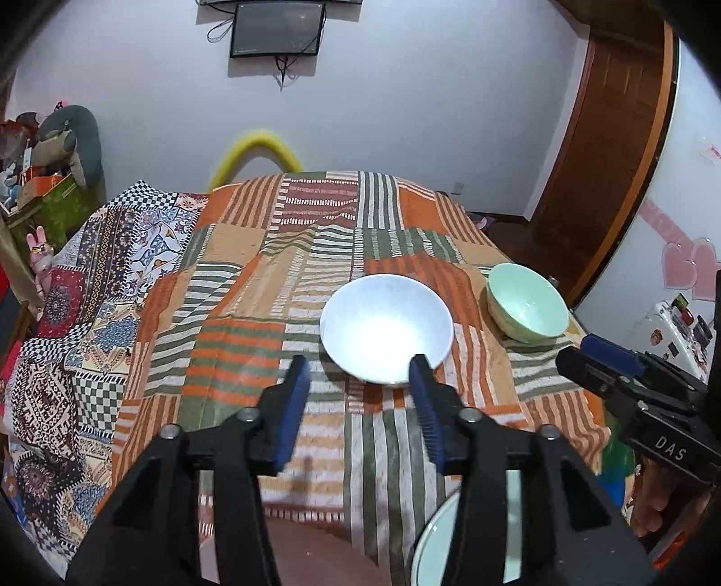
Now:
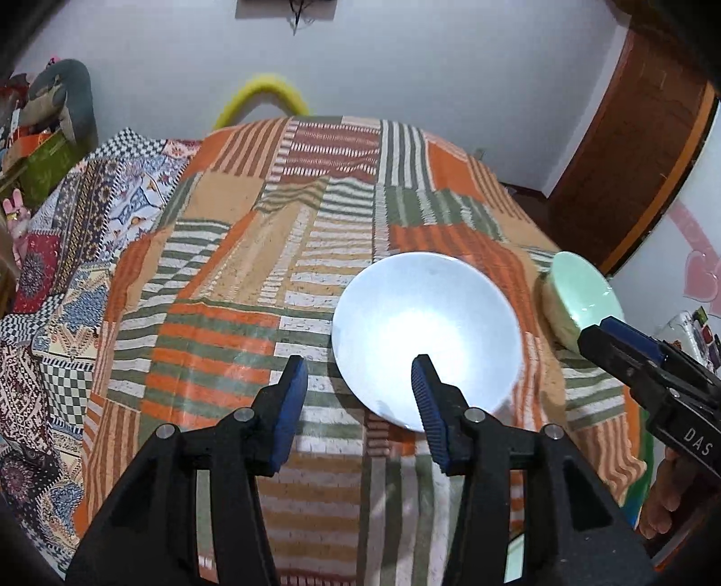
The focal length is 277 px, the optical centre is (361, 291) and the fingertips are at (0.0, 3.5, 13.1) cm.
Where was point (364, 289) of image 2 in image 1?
[341, 301]
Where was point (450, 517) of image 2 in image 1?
[411, 456]
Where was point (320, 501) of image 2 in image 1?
[315, 447]
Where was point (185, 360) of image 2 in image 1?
[219, 354]
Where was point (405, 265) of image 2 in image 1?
[370, 284]
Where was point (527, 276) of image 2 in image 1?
[474, 286]
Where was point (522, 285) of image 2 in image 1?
[469, 293]
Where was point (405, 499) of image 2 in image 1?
[377, 445]
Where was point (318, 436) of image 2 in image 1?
[313, 401]
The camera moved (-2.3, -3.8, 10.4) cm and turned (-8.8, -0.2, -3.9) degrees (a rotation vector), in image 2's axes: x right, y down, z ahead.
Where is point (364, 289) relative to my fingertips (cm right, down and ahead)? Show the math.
Match in image 1: (341, 301)
Lens distortion: small
Without the rotation = (341, 301) rotated by (8.8, 0.2, 3.9) degrees = (343, 257)
Shift in y = 257 - 289 = -32 px
Pixels from centre = 257 - 291 = -34 px
Depth = (focal length * move down - pixels from centre * move ahead) / shift = (277 * (-3.8) - (-34) * 10.4) / (-32) = (-1052.6 - (-353.6)) / (-32) = -699 / (-32) = 21.8 cm
Right of the camera = (x - centre x) * depth / focal length = (364 - 361) * 21.8 / 277 = 0.2 cm
Down from the camera = (y - centre y) * depth / focal length = (289 - 291) * 21.8 / 277 = -0.2 cm
From the fingertips = (right, down, depth) - fingertips = (0.2, -0.2, 21.8) - (0.0, 3.5, 13.1) = (0.2, -3.7, 8.7) cm
Between the fingers? no
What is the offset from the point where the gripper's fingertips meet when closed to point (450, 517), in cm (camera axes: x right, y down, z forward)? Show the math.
Match in image 1: (411, 456)
Lens distortion: too large to triangulate
Depth by eye: about 13.6 cm
Right of the camera: about 6.2 cm
Down from the camera: about 15.6 cm
From the fingertips = (right, down, depth) - fingertips = (6.2, 15.6, 13.6) - (0.0, 3.5, 13.1) = (6.2, 12.1, 0.5) cm
Between the fingers? no
